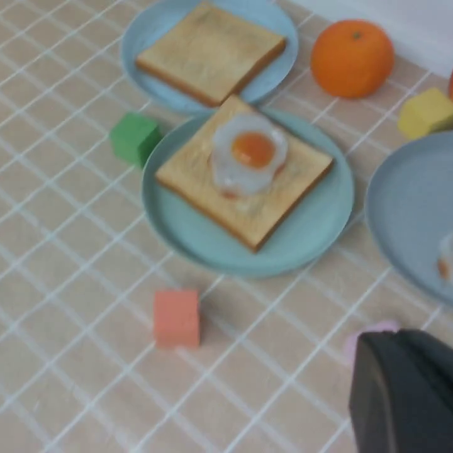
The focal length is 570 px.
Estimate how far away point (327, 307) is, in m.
0.46
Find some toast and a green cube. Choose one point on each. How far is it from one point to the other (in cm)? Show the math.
Toast: at (209, 55), depth ≈ 59.9 cm
Green cube: at (137, 131), depth ≈ 53.4 cm
Offset across the image ≈ 11.6 cm
Depth offset = 59.9 - 53.4 = 6.5 cm
Straight-line distance = sqrt(offset across the image^2 + depth offset^2) = sqrt(11.6^2 + 6.5^2) = 13.3 cm
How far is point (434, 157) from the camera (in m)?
0.52
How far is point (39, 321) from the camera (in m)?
0.48
